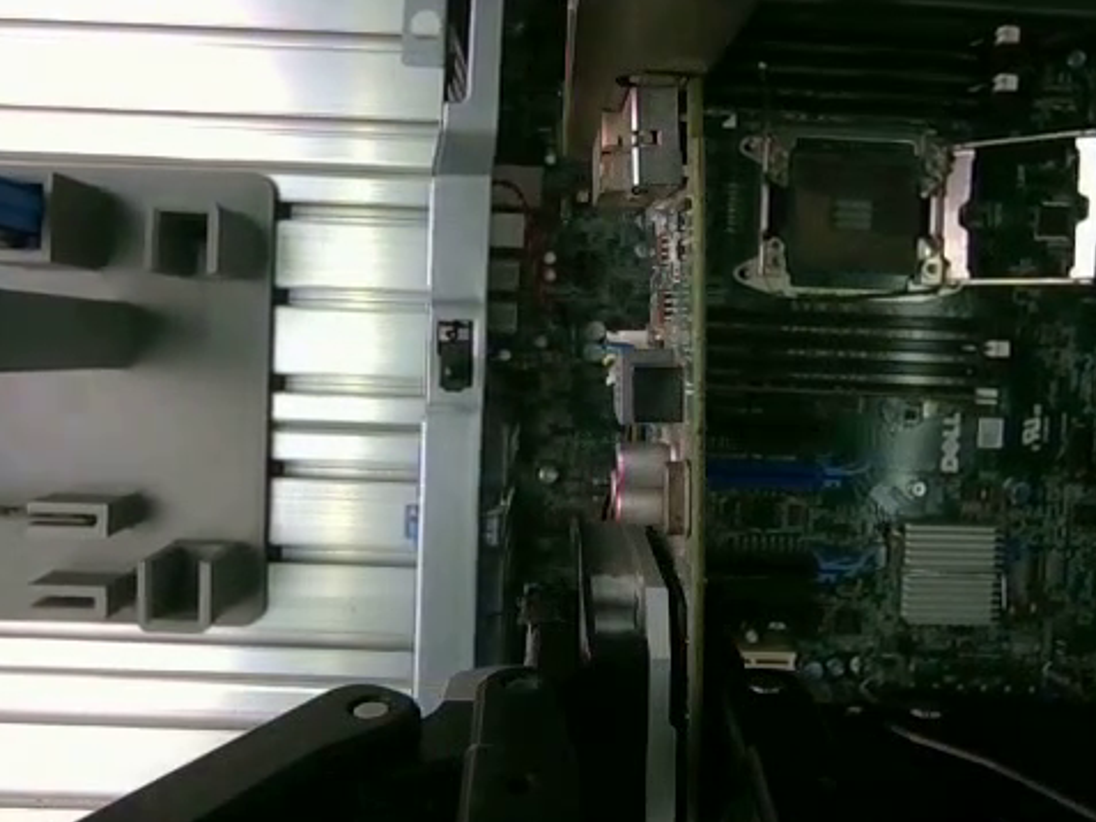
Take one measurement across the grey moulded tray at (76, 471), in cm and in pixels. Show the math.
Physical span ~ 19.4 cm
Opposite edges: (50, 618), (61, 168)
Apparent span = sqrt((61 - 50)**2 + (618 - 168)**2) = 450 px
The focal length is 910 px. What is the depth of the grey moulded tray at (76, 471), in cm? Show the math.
Depth = focal length * physical span / apparent span = 910 * 19.4 / 450 = 39.2 cm
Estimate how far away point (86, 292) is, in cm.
41.0
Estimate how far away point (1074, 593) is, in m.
0.41
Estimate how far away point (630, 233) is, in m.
0.40
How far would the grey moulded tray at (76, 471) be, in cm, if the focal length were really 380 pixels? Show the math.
Depth = focal length * physical span / apparent span = 380 * 19.4 / 450 = 16.4 cm
